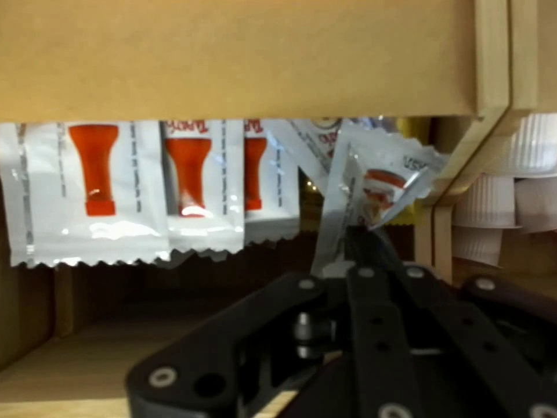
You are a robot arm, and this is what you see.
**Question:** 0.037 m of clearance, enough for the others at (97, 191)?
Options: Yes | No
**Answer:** No

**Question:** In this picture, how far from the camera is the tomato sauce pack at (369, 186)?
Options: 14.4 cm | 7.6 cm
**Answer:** 14.4 cm

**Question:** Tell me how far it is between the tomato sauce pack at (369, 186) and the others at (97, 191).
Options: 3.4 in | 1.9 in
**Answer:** 3.4 in

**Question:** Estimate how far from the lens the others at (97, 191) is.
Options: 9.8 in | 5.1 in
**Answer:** 5.1 in

